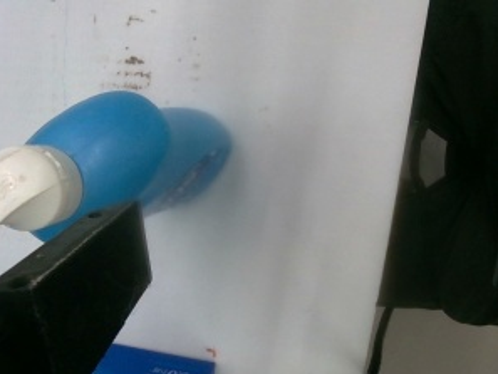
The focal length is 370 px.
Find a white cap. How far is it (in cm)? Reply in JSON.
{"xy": [24, 197], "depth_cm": 13.4}
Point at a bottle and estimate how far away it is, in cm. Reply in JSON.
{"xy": [121, 151], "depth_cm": 16.1}
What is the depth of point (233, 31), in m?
0.30
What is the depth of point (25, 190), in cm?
13.4
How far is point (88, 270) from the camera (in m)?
0.07
